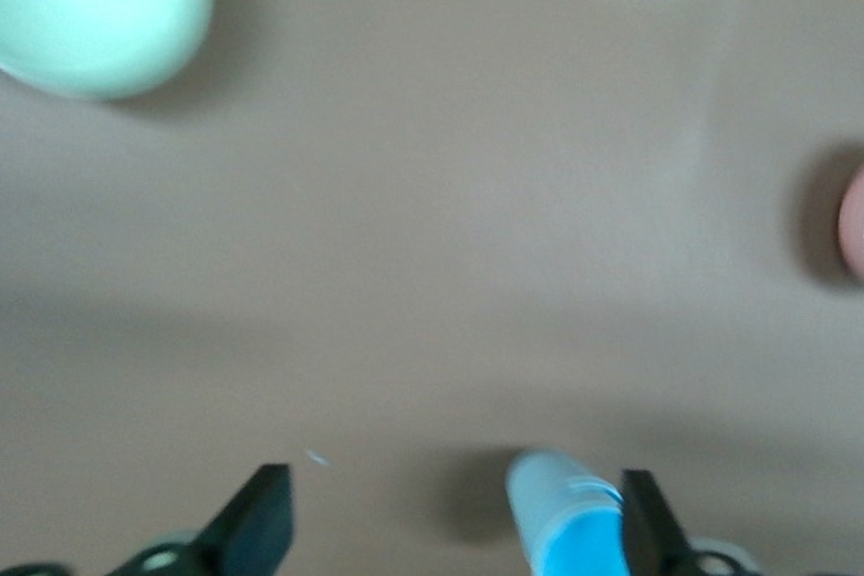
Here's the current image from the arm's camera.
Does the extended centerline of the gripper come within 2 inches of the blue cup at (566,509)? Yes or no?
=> no
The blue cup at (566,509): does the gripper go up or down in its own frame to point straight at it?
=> Shift down.
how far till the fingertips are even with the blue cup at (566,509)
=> The blue cup at (566,509) is 6.8 inches ahead.
